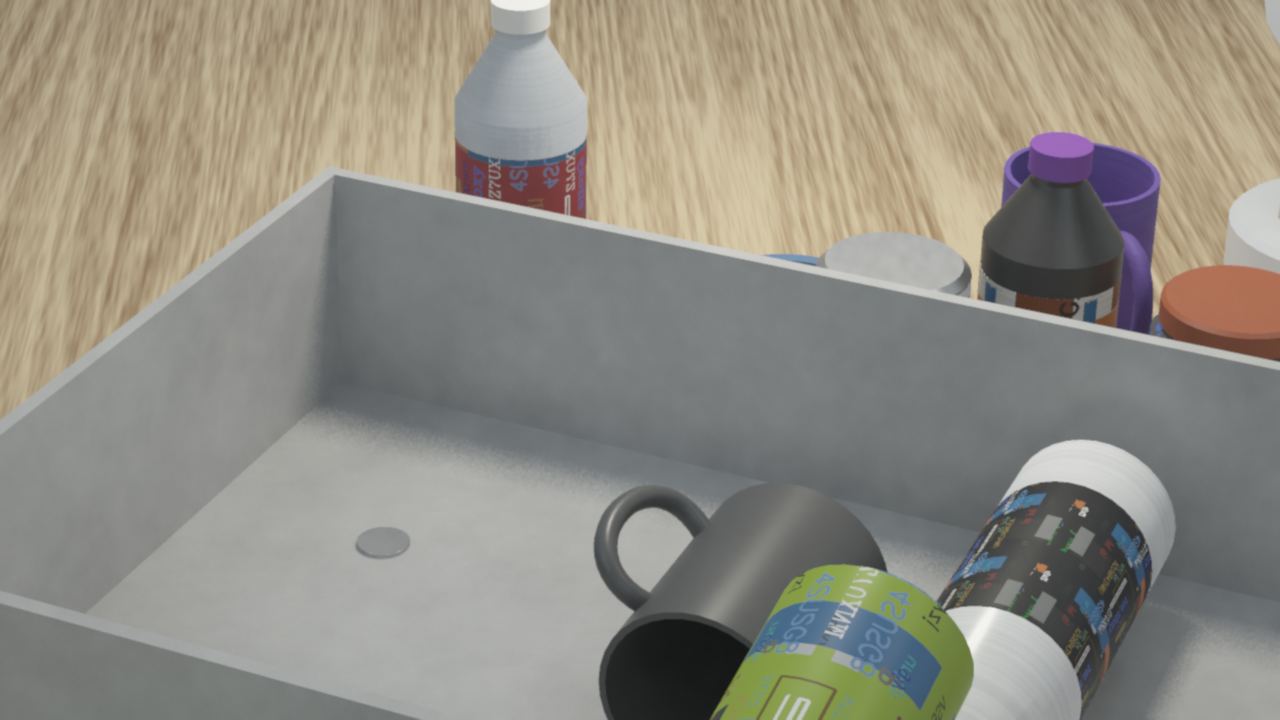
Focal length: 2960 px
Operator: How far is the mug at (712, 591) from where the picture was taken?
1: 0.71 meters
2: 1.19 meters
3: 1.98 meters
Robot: 2: 1.19 meters
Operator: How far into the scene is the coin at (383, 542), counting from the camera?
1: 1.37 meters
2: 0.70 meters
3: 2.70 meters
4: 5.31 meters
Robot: 1: 1.37 meters
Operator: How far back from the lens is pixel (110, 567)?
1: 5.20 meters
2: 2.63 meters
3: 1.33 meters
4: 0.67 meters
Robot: 3: 1.33 meters
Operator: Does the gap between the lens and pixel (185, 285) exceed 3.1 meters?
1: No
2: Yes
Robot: 1: No
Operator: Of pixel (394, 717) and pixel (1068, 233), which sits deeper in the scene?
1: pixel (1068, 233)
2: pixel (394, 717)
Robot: 1: pixel (1068, 233)
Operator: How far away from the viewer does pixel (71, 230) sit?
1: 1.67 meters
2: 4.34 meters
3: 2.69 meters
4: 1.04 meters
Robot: 1: 1.67 meters
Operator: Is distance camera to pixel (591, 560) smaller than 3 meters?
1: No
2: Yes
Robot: 2: Yes
